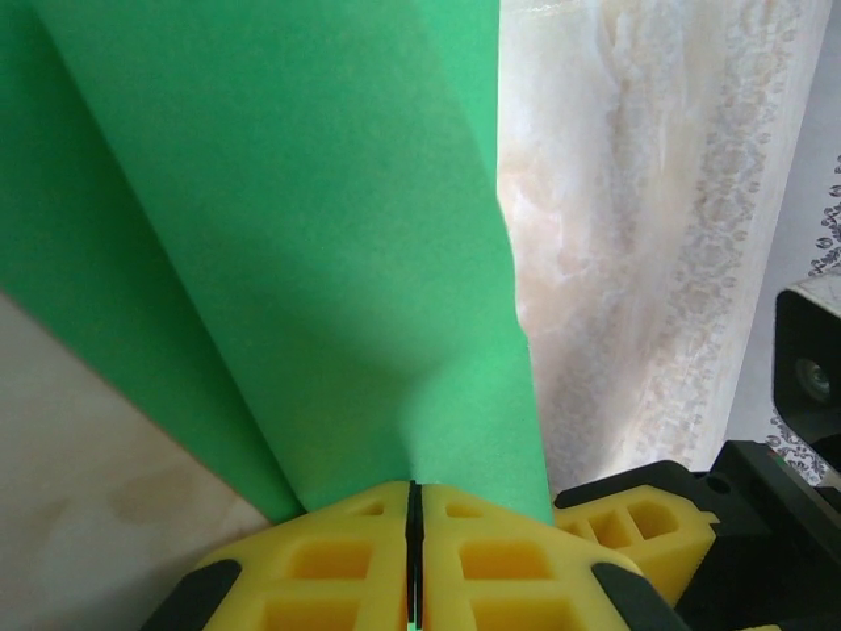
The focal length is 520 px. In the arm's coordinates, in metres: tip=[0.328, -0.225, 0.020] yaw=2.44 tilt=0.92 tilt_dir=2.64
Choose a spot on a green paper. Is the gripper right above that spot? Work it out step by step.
Green paper: pixel (305, 157)
Where the gripper would land: (388, 494)
Gap right in the image ≈ -0.018 m
Gap up in the image ≈ 0.061 m
Image right, in the arm's axes = (cos(yaw), sin(yaw)) = (cos(2.44), sin(2.44)) = (-0.764, 0.645)
Image up, in the arm's axes = (-sin(yaw), cos(yaw)) = (-0.645, -0.764)
Move = gap right × image right + gap up × image up = -0.018 × (-0.764, 0.645) + 0.061 × (-0.645, -0.764) = (-0.026, -0.058) m
Target = tip + move = (0.328, -0.225) + (-0.026, -0.058) = (0.302, -0.283) m
Distance to move = √((-0.026)² + (-0.058)²) = 0.064 m
Lined up (within 0.02 m)? 0.064 ≥ 0.02, so no
